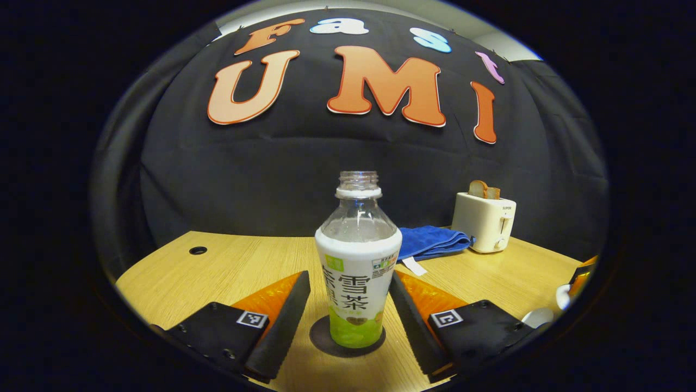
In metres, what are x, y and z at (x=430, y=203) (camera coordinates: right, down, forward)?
(0.271, 0.016, 0.523)

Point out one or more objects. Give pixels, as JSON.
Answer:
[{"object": "water bottle", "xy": [357, 261]}]

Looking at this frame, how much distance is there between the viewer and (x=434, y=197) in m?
0.52

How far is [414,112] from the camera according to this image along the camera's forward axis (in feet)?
1.39

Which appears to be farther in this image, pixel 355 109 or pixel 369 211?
pixel 355 109

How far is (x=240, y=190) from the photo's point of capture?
0.42 metres

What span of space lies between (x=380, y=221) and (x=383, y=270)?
35 millimetres

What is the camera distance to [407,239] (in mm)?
421

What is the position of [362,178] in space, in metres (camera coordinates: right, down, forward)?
(0.009, -0.015, 0.107)

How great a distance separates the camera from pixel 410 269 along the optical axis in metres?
0.33

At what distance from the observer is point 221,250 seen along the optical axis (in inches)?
13.85

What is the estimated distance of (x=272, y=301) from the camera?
8.8cm

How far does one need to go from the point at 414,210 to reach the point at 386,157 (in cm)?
21.1

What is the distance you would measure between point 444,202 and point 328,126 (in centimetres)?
45.8

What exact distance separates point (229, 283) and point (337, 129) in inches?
18.36

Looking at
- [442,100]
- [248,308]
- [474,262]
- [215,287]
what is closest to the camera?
[248,308]

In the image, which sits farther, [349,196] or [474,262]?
[474,262]

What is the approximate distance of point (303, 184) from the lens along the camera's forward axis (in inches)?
17.57
